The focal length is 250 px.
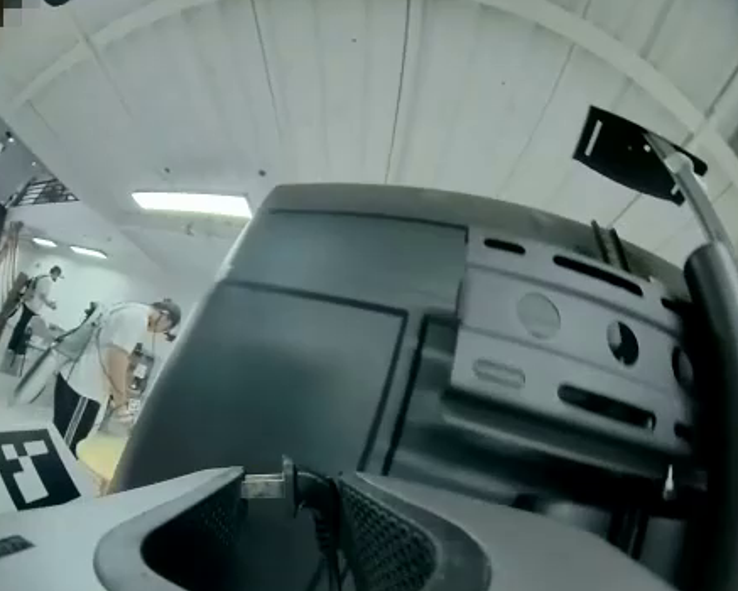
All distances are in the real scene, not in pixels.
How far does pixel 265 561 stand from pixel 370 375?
0.179 m

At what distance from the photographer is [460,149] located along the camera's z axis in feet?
4.822

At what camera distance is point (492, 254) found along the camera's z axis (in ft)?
0.560

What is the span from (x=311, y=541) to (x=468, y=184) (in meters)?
1.881

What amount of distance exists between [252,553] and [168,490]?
0.162 meters

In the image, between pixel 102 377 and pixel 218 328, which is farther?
pixel 102 377

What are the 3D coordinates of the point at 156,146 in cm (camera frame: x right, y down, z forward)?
(-167.2, -139.6, 160.4)

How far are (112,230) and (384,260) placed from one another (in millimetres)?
4128

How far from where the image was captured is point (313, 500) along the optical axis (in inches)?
3.08

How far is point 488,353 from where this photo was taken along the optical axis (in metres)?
0.134

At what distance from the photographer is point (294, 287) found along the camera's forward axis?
0.274 m

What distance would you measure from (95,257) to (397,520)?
595.9 cm

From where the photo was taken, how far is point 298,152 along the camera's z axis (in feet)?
5.470

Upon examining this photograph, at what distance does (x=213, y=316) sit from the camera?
260 millimetres

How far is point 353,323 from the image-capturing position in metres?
0.244

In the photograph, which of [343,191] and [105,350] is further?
[105,350]

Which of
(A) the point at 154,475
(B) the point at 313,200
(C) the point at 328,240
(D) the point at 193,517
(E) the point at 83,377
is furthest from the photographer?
(E) the point at 83,377

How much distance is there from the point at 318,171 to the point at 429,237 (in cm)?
173.9

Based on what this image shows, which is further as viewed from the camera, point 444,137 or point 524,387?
point 444,137

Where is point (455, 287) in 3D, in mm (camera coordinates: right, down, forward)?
(86, -9, 264)

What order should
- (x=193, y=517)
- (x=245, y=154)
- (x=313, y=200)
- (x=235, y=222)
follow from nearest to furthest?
(x=193, y=517) → (x=313, y=200) → (x=245, y=154) → (x=235, y=222)

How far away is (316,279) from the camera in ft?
0.915

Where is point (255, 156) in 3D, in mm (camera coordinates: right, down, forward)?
(-769, -1069, 1709)
